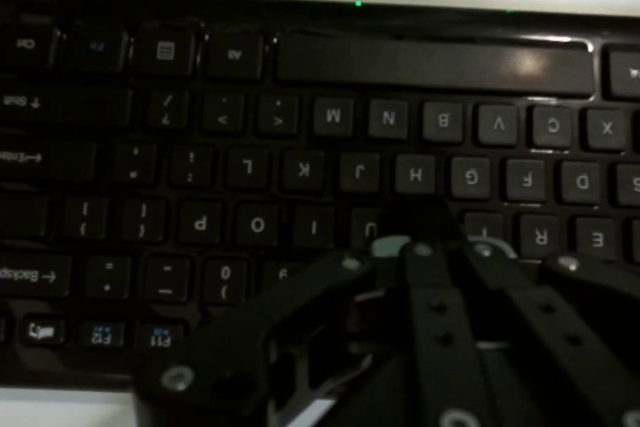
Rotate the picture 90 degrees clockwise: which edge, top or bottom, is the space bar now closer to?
bottom

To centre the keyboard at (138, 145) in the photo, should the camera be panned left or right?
left

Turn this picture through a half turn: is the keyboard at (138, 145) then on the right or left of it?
right

